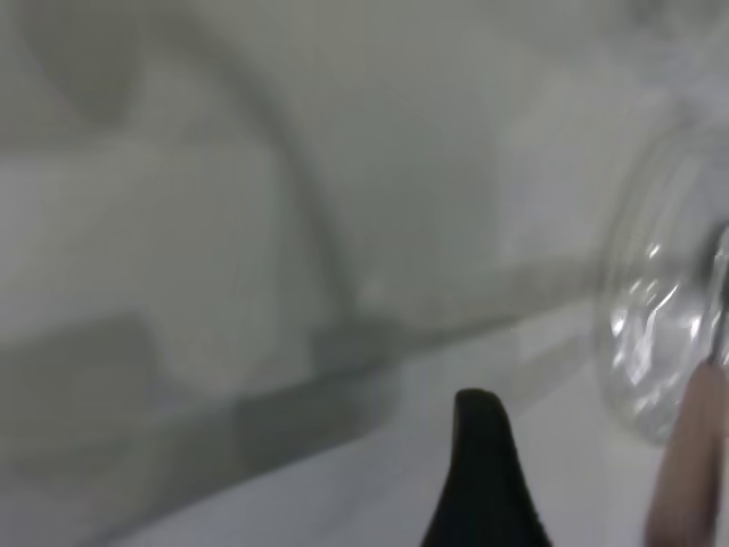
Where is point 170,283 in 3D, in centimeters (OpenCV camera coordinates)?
(-3.0, 0.0, 10.4)

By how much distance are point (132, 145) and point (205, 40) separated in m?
0.019

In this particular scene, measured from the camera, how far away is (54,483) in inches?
3.83

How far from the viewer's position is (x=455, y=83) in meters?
0.139

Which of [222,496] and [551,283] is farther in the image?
[551,283]

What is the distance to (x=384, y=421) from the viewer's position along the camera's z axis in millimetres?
139

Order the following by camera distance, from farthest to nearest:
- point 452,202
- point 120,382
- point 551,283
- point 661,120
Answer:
1. point 661,120
2. point 551,283
3. point 452,202
4. point 120,382

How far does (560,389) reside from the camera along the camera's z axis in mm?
179

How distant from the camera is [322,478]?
13.0cm

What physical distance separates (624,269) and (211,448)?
0.126 metres

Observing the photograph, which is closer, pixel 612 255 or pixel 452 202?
pixel 452 202

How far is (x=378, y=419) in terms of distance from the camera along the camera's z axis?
0.137 m

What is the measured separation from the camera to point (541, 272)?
0.545 ft

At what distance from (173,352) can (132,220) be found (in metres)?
0.021

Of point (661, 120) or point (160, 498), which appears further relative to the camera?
point (661, 120)

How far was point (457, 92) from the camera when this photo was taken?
0.139 m

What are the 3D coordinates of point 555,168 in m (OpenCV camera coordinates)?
(0.043, -0.027, 0.164)

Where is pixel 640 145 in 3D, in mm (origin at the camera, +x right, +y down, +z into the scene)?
(71, -36, 187)

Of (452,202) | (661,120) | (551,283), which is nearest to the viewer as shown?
(452,202)

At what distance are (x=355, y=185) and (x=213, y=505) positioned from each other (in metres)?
0.060

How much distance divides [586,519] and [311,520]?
3.94 inches

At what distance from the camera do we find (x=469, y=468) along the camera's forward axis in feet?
0.313

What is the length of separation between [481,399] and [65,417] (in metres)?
0.065
